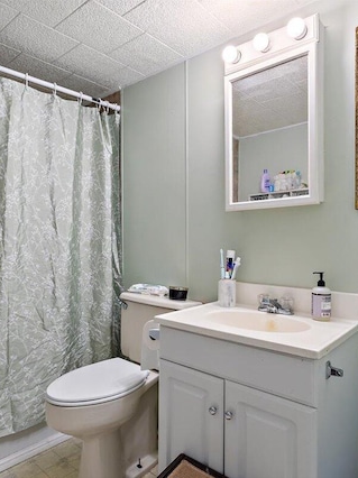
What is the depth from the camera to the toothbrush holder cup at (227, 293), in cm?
156.3
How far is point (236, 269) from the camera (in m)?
1.602
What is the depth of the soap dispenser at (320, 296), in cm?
128.8
